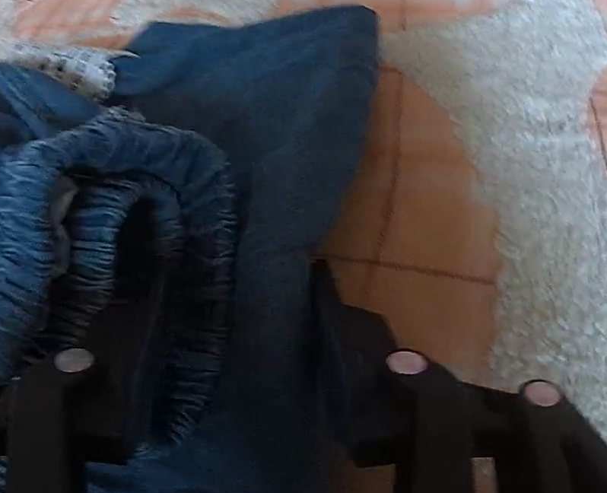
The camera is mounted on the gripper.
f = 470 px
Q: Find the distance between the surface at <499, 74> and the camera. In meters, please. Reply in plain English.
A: Measured from the camera, the surface at <499, 74> is 0.159 meters away.
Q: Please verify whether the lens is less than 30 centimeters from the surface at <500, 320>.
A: yes
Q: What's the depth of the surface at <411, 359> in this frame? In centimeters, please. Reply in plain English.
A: The depth of the surface at <411, 359> is 8.4 centimeters.
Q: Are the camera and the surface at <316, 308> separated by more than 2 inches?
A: yes
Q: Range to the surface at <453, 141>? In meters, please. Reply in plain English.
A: The depth of the surface at <453, 141> is 0.150 meters.
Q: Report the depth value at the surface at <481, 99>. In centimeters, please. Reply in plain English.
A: Looking through the camera, the surface at <481, 99> is about 15.5 centimeters away.
